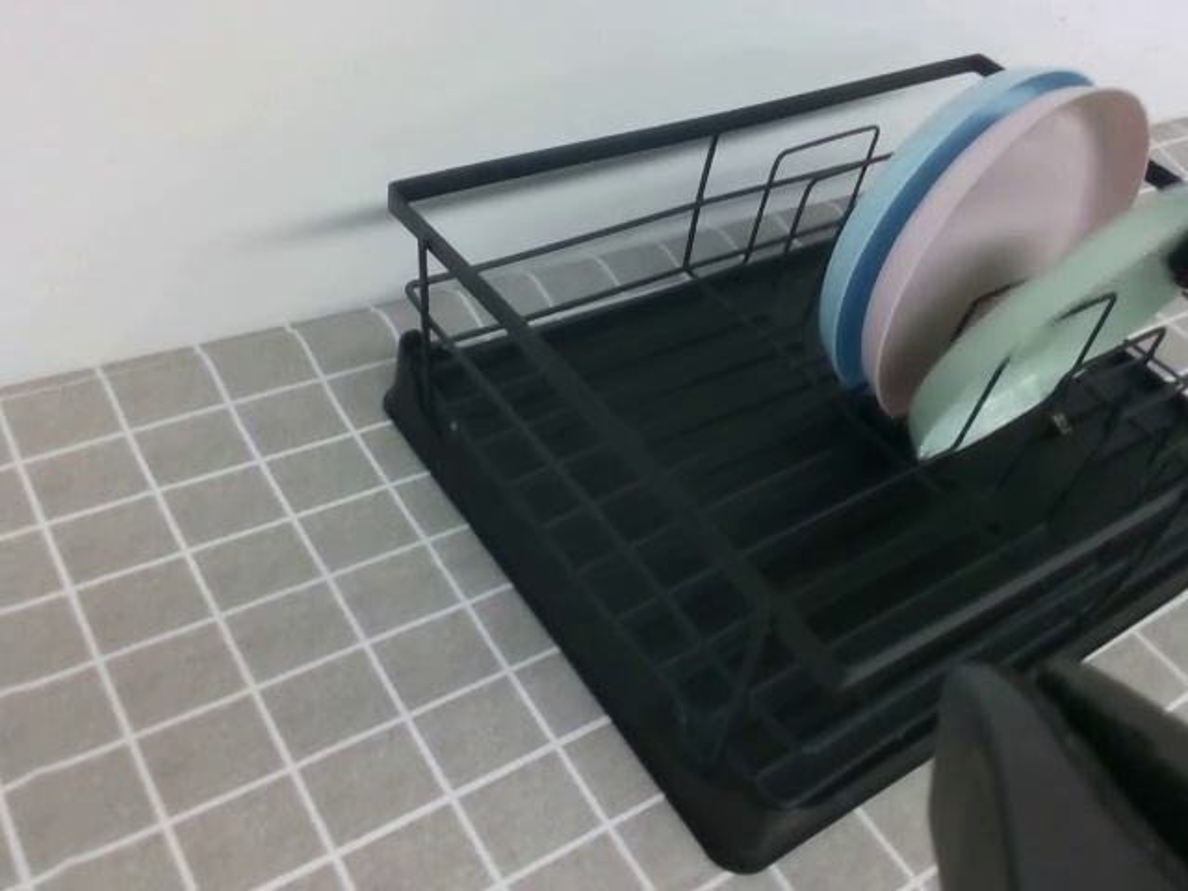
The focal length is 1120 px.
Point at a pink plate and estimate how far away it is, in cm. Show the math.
Location: (1053, 171)
Edge pixels: (863, 347), (1134, 99)
Size in the image = √((1134 - 863)² + (347 - 99)²) = 367 px
Actual size ≈ 16.8 cm
Depth = focal length · actual size / size in the image = 1120 · 16.8 / 367 = 51.3 cm
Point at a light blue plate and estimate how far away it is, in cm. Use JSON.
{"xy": [971, 112], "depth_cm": 50.5}
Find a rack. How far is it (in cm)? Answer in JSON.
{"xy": [682, 453], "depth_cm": 56.3}
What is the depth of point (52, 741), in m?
0.425
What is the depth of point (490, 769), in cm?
44.9
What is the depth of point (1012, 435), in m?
0.606
